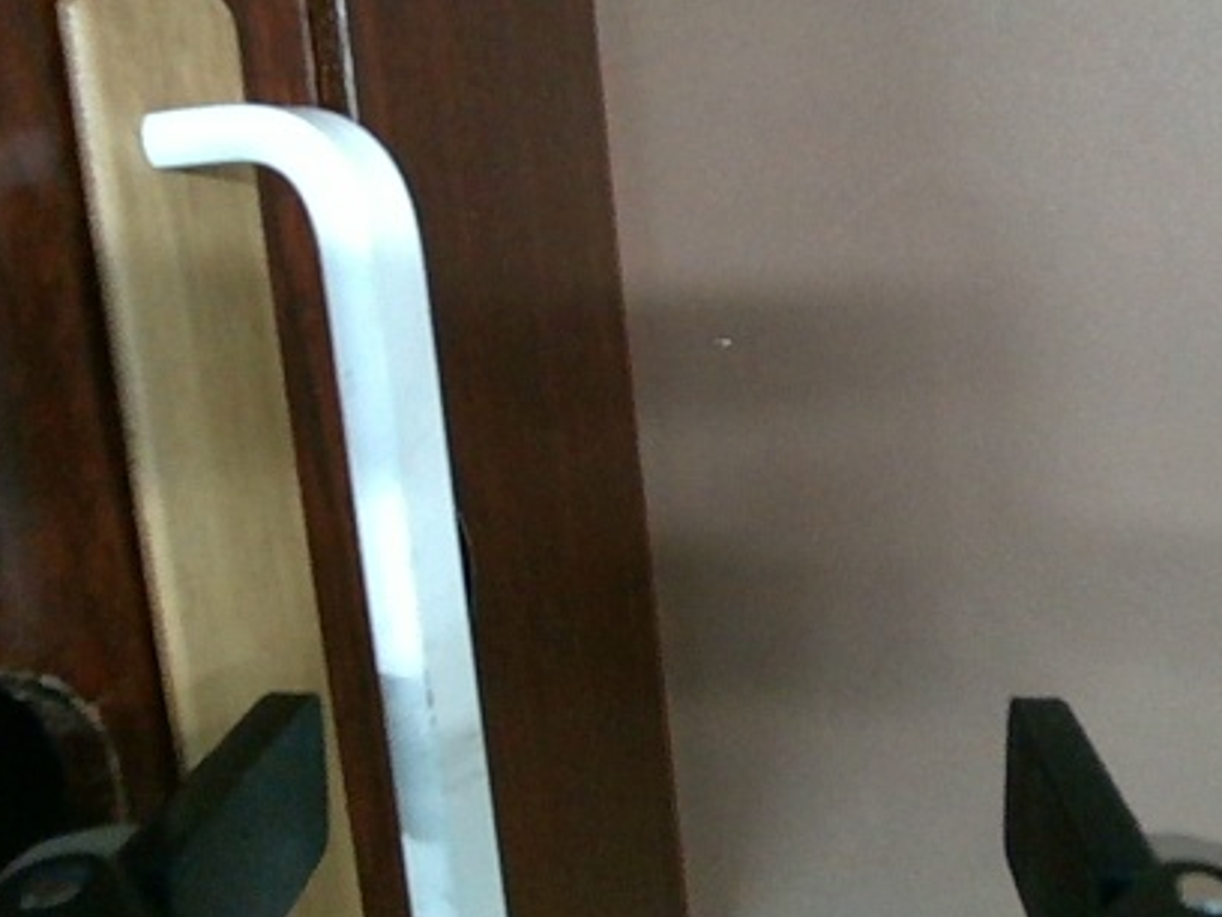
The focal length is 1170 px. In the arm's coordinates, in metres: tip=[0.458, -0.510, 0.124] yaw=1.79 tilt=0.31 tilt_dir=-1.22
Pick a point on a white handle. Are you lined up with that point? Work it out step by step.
White handle: pixel (345, 178)
Where the gripper would land: (861, 495)
Error right in the picture ≈ -0.031 m
Error up in the picture ≈ 0.082 m
Picture right, in the arm's axes = (cos(yaw), sin(yaw)) = (cos(1.79), sin(1.79)) = (-0.217, 0.976)
Picture up, in the arm's axes = (-sin(yaw), cos(yaw)) = (-0.976, -0.217)
Move = error right · picture right + error up · picture up = -0.031 · (-0.217, 0.976) + 0.082 · (-0.976, -0.217) = (-0.073, -0.048) m
New position = tip + move = (0.458, -0.510) + (-0.073, -0.048) = (0.385, -0.558) m
Length of the move = √((-0.073)² + (-0.048)²) = 0.087 m
Lined up (within 0.02 m)? 0.087 ≥ 0.02, so no
